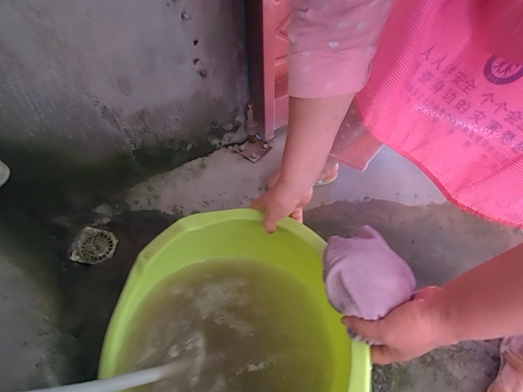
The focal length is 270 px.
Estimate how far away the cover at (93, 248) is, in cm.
78.3
